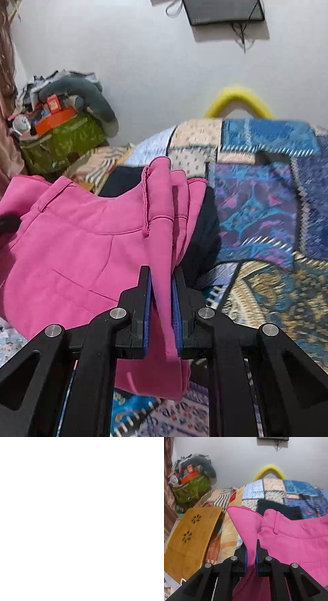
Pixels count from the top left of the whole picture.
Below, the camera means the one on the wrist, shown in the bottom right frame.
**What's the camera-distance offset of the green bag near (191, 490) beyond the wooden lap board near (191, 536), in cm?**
56.7 centimetres behind.

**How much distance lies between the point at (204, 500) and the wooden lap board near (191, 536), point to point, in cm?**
Roughly 41.7 centimetres.

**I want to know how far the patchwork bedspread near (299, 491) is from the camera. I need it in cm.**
42.8 centimetres, roughly.

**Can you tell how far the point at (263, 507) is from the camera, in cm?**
Close to 26.8 centimetres.

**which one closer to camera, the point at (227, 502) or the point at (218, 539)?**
It looks like the point at (218, 539) is nearer.

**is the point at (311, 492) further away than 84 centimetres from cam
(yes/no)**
no

